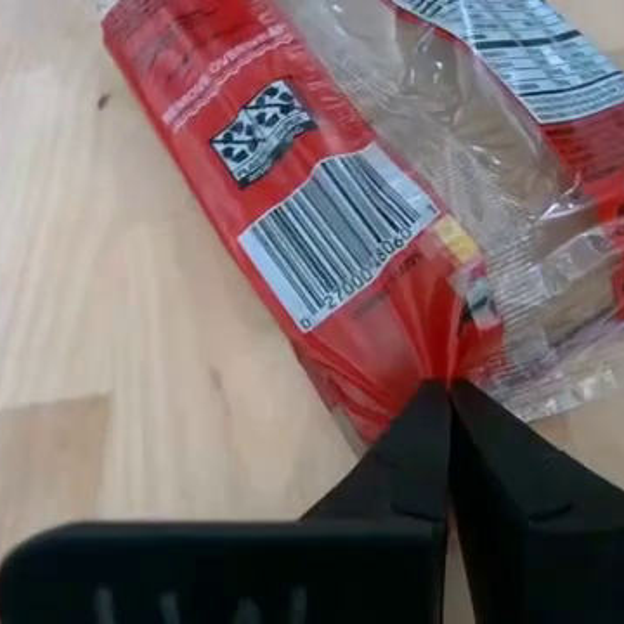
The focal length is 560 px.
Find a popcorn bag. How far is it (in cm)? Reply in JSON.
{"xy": [487, 227], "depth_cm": 11.5}
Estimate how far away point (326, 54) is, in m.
0.134
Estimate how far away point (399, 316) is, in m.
0.109
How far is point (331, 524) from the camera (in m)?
0.037
